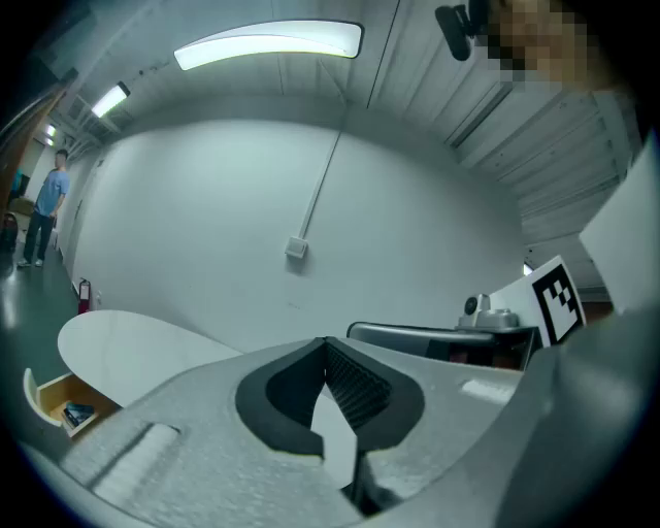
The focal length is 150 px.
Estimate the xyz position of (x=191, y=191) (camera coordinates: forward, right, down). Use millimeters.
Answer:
(760, -892, -469)

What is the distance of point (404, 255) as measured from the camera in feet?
2.775

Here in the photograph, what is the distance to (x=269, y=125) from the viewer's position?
856 mm

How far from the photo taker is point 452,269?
0.883 meters

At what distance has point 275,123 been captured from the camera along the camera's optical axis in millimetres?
861

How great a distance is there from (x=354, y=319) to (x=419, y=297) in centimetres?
41.4

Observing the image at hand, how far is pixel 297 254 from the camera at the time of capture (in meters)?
0.736

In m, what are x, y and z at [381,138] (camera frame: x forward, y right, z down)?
(0.920, 0.376, -0.906)

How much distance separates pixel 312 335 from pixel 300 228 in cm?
55.4

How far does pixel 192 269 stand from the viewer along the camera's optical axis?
2.332 feet

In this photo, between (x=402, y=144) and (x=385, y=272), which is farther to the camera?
(x=402, y=144)

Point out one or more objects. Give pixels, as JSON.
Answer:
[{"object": "drawer", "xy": [64, 404]}, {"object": "tabletop", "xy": [124, 345]}]

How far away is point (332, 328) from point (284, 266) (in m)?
0.399

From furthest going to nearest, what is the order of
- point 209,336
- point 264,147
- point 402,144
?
point 402,144 → point 264,147 → point 209,336

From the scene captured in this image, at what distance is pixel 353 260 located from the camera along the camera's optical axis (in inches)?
31.72

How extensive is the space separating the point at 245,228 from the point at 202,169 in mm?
603

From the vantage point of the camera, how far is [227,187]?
782 mm

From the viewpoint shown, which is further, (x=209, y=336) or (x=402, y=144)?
(x=402, y=144)
